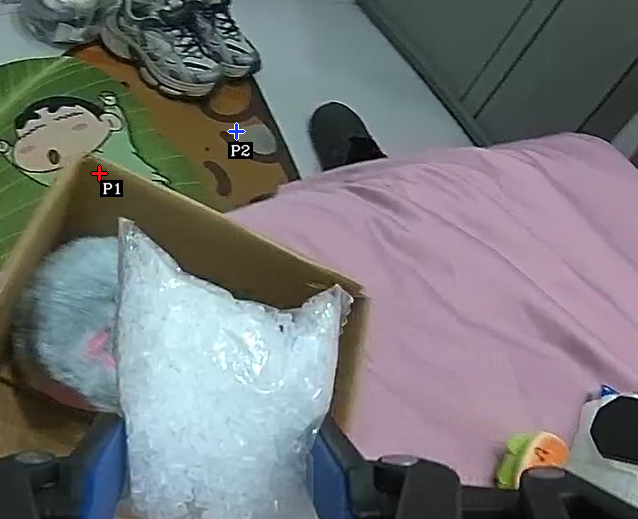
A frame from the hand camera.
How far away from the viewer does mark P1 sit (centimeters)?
In camera coordinates, mark P1 has a depth of 28.5 centimetres.
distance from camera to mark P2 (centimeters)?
Mark P2 appears at a camera distance of 115.6 centimetres.
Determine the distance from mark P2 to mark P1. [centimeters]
Mark P1 lies at a distance from mark P2 of about 89.2 centimetres.
